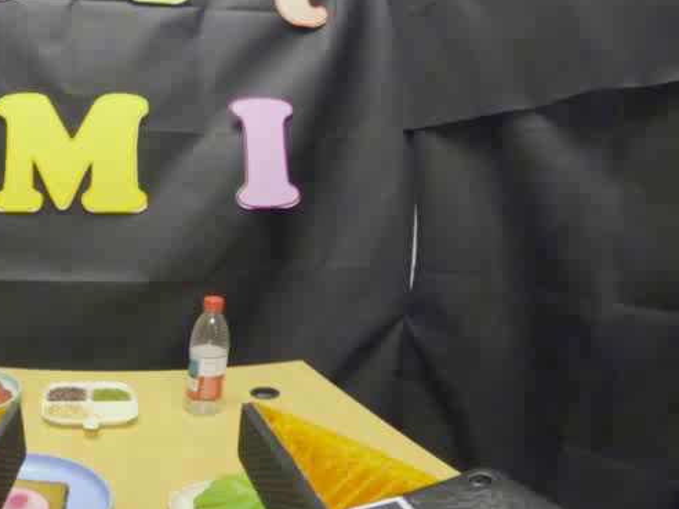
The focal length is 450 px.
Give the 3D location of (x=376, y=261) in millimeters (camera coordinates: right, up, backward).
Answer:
(99, -22, -1184)

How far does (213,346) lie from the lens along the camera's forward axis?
2.178 feet

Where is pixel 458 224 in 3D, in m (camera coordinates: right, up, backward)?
(0.309, 0.077, -1.092)

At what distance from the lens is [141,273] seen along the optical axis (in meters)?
0.93

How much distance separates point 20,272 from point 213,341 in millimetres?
511

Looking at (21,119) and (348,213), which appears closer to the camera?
(21,119)

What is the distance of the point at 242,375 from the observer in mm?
861

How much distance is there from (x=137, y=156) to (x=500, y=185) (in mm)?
854

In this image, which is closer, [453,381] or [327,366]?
[453,381]

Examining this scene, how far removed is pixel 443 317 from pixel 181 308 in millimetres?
658

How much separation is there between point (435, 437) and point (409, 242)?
60.5cm

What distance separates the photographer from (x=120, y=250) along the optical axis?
901 millimetres

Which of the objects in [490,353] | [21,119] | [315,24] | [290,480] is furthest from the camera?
[315,24]

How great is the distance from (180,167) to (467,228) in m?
0.72

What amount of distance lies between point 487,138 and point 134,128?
0.85 meters

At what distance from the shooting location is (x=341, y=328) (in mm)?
1174

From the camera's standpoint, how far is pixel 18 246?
77.7cm

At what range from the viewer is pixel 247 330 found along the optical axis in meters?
1.08

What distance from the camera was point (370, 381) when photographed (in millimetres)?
1208

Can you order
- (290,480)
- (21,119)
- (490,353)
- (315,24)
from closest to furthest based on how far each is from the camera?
(290,480) → (21,119) → (490,353) → (315,24)

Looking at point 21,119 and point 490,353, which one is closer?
point 21,119

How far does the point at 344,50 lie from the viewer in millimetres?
1125

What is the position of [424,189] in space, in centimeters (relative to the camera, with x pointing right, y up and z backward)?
(23.8, 18.7, -117.8)
